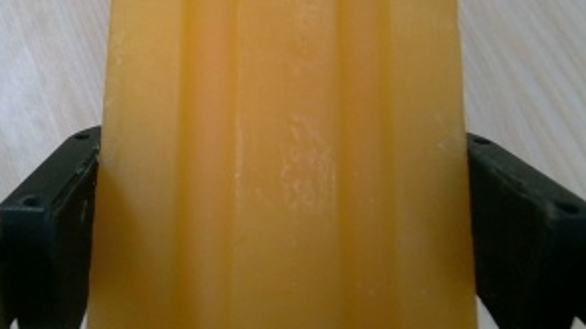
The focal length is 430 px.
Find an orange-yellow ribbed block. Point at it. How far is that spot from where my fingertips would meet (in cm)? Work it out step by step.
Where the fingertips would meet: pixel (264, 141), depth ≈ 11.2 cm
Orange-yellow ribbed block: pixel (282, 217), depth ≈ 7.6 cm
Ahead = object depth - fingertip depth = 7.6 - 11.2 = -3.6 cm
Right of the fingertips ≈ 0.0 cm
Down from the fingertips ≈ 1.1 cm
Total distance = √(ahead² + right² + down²) = √((-3.6)² + 0.0² + 1.1²) = 3.8 cm
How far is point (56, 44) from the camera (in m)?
0.160
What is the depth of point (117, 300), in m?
0.075
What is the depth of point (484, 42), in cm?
17.0
